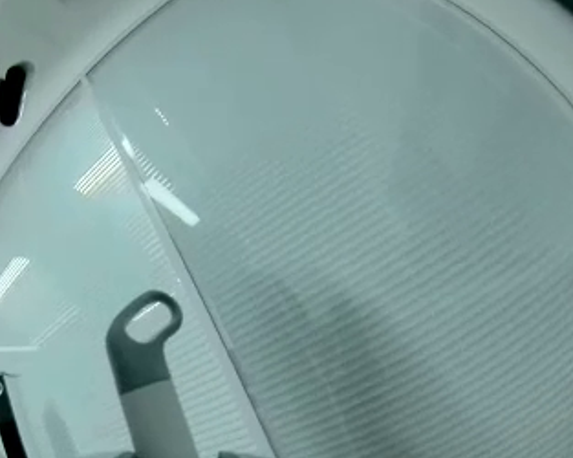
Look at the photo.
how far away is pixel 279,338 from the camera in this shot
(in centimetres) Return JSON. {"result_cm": 58.0}
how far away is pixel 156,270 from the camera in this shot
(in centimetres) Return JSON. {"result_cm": 67.7}
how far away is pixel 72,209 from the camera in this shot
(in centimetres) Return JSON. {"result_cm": 81.3}
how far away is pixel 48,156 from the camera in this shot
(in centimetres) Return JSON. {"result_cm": 94.6}
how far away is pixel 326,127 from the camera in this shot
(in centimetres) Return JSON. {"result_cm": 73.1}
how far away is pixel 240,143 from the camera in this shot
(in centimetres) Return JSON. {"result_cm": 75.9}
